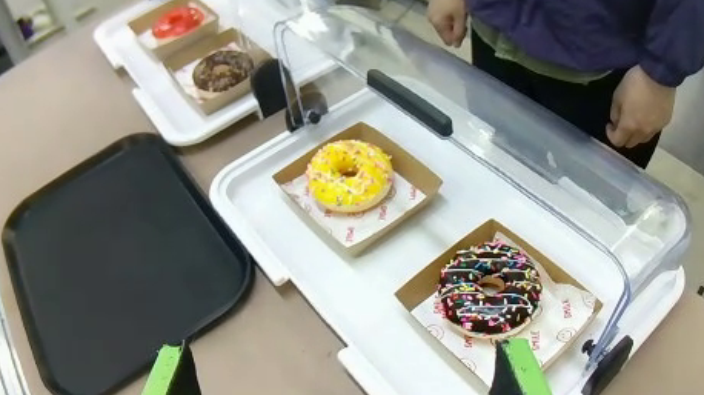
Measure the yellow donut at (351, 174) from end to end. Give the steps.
Real size ≈ 9.1 cm
Edges: (308, 176), (392, 176)
Apparent size = 392 - 308 = 84 px
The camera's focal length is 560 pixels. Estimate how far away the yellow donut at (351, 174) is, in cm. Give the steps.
Distance = focal length · real size / apparent size = 560 · 9.1 / 84 = 60.7 cm
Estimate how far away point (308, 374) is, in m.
0.482
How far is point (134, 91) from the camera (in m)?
0.773
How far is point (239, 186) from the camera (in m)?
0.634
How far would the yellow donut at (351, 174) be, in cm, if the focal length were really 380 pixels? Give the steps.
Distance = focal length · real size / apparent size = 380 · 9.1 / 84 = 41.2 cm
